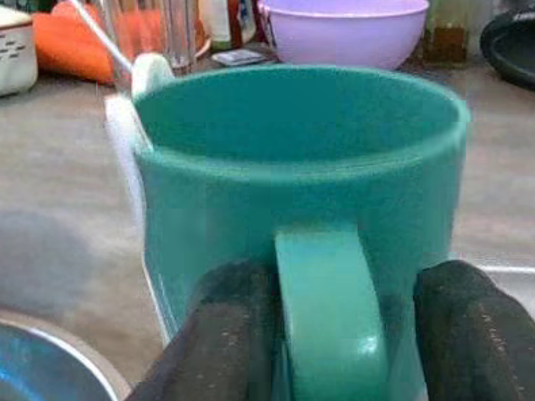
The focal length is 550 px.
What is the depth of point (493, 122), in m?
0.40
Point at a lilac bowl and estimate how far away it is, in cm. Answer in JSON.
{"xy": [316, 26], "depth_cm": 40.5}
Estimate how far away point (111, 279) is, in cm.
23.2
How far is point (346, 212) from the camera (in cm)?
10.0
